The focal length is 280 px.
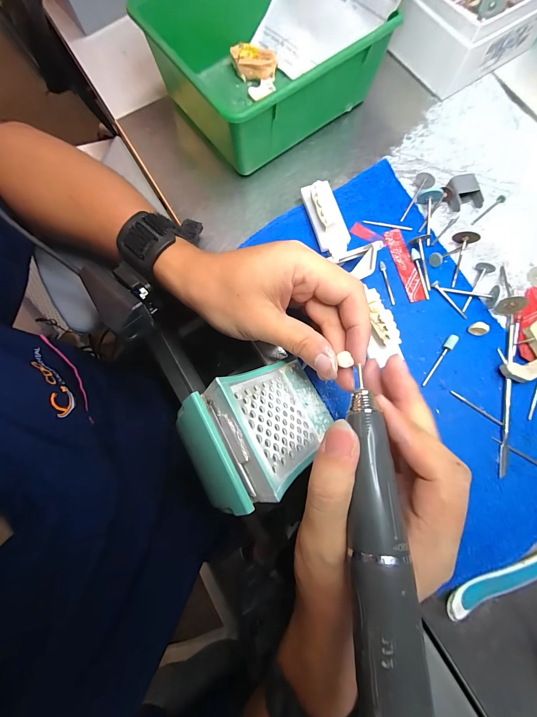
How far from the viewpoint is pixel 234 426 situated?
6.22 inches

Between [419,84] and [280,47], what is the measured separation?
14.8 centimetres

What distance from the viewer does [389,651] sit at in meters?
0.104

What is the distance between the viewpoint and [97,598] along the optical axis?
212 mm

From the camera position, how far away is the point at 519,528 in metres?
0.201

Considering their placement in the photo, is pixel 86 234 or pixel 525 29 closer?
pixel 86 234

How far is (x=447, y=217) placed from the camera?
0.259 meters

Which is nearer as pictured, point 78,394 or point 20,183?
point 20,183

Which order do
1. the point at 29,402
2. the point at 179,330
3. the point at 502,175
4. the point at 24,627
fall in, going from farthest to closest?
the point at 179,330 > the point at 502,175 > the point at 29,402 > the point at 24,627

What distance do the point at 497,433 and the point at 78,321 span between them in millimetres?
385

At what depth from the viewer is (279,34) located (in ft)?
0.926

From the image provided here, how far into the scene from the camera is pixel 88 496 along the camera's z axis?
0.805 feet

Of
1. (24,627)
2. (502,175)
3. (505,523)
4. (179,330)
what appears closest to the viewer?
(24,627)

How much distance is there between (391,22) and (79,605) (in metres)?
0.497

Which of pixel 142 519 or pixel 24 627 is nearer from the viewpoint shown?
pixel 24 627

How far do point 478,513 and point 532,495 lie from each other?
0.043 m

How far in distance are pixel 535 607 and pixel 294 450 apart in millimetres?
206

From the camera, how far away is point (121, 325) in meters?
0.201

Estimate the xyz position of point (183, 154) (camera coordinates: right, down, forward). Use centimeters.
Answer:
(-8.4, -20.1, 27.5)

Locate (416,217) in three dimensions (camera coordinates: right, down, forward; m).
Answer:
(0.136, -0.129, 0.257)

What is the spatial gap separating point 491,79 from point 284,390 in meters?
0.394

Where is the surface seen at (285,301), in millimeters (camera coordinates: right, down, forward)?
(12, -38, 184)

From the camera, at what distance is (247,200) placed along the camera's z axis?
0.266m
